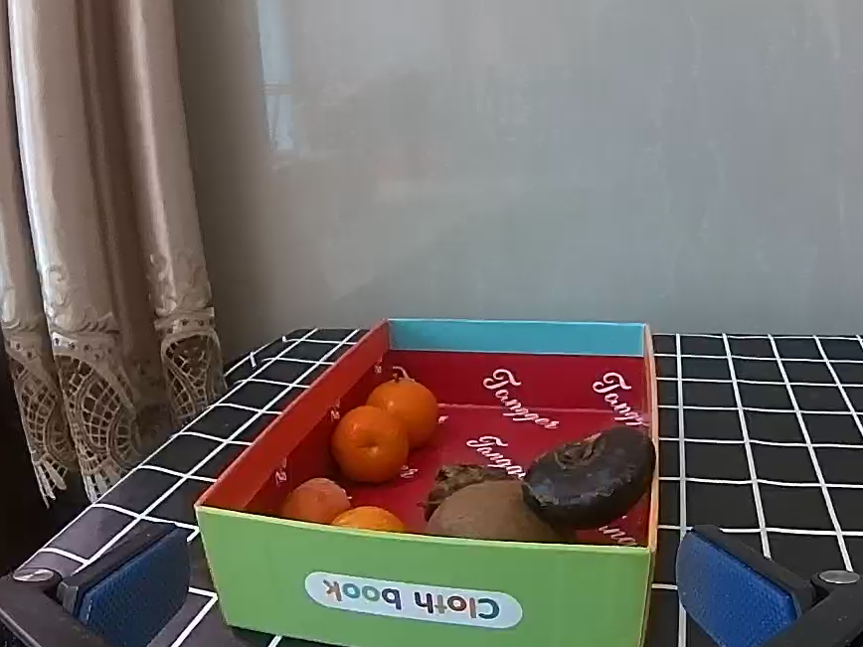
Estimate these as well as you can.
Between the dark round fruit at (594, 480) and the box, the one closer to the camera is the dark round fruit.
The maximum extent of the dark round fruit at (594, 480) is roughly 4.9 cm.
